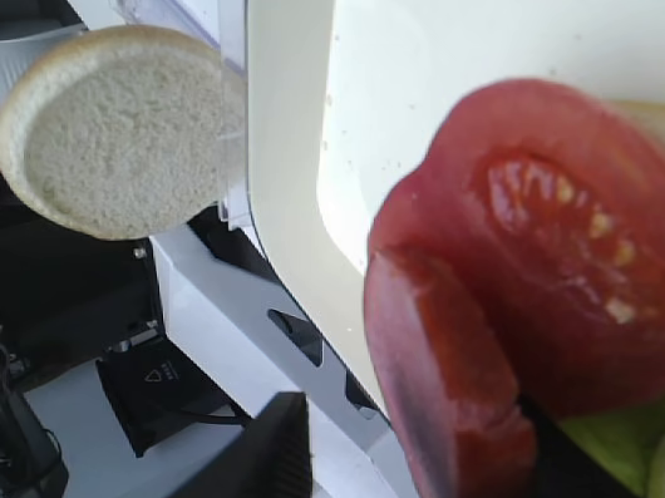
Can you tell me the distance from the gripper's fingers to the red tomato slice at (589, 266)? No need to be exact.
0.05 m.
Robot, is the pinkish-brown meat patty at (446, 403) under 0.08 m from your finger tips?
Yep.
